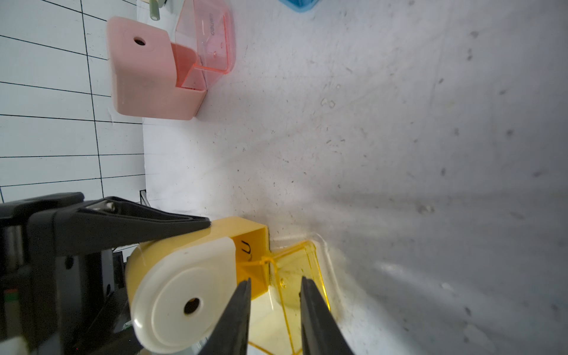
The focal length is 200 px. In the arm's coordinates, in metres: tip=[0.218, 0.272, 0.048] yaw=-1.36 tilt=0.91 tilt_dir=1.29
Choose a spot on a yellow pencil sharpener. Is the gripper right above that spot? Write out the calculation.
Yellow pencil sharpener: at (184, 276)
Where the gripper would land: (318, 267)
Gap right in the image ~ -0.035 m
Gap up in the image ~ 0.002 m
Image right, in the arm's axes = (cos(yaw), sin(yaw)) = (cos(-1.36), sin(-1.36)) = (0.209, -0.978)
Image up, in the arm's axes = (-sin(yaw), cos(yaw)) = (0.978, 0.209)
Move = gap right * image right + gap up * image up = -0.035 * (0.209, -0.978) + 0.002 * (0.978, 0.209) = (-0.005, 0.035) m
Target = tip + move = (0.218, 0.272) + (-0.005, 0.035) = (0.213, 0.307) m
Length of the move = sqrt((-0.005)**2 + 0.035**2) = 0.035 m
Lined up (within 0.02 m)? 0.035 >= 0.02, so no
